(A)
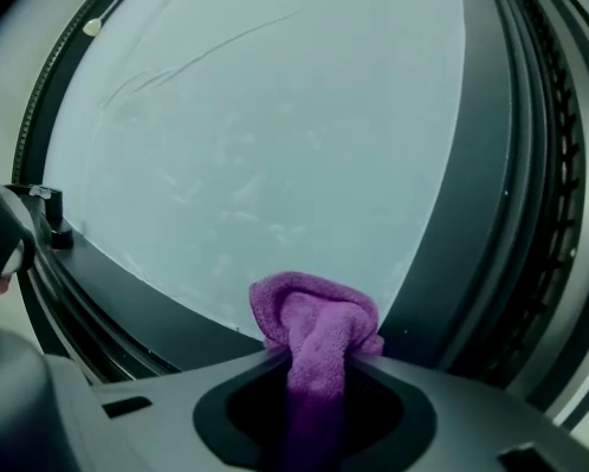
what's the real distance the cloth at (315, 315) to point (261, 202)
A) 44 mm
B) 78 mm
B) 78 mm
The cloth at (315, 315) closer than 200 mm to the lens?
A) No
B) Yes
B) Yes
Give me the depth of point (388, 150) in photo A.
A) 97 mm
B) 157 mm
A) 97 mm
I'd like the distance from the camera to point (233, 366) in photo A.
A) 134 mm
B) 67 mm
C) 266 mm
B) 67 mm
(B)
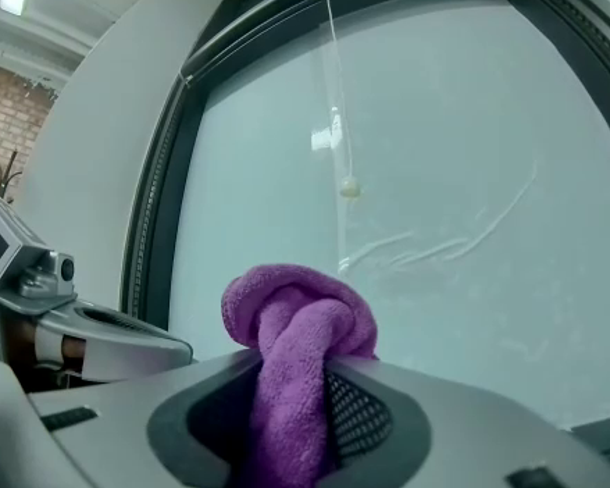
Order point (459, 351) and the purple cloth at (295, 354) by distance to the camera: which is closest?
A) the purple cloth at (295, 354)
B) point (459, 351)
A) the purple cloth at (295, 354)
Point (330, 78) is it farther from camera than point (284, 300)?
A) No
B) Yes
B) Yes
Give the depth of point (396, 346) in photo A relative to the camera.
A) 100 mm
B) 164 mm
A) 100 mm
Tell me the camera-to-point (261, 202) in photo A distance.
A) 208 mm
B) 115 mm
B) 115 mm
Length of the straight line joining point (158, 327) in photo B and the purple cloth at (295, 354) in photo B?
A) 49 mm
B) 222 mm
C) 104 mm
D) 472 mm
D) 472 mm
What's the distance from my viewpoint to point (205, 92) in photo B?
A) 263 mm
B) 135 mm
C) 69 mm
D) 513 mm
D) 513 mm
